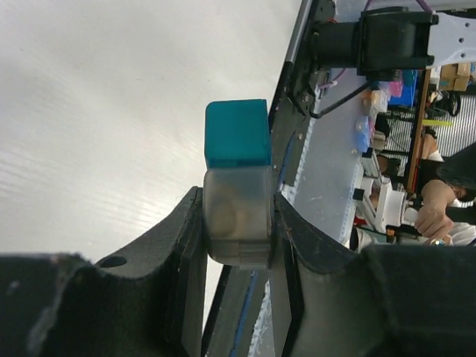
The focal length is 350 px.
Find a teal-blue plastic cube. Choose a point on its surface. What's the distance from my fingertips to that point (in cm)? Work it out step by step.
Where the fingertips would meet: at (236, 195), depth: about 14.9 cm
Teal-blue plastic cube: at (237, 124), depth: about 12.4 cm
Ahead = object depth - fingertip depth = 12.4 - 14.9 = -2.5 cm
Right of the fingertips: about 0.1 cm
Down from the fingertips: about -2.8 cm
Total distance = sqrt(ahead^2 + right^2 + down^2) = sqrt((-2.5)^2 + 0.1^2 + (-2.8)^2) = 3.8 cm
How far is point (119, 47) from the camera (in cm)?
22.1
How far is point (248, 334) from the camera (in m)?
0.432
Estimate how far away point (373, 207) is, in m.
1.010
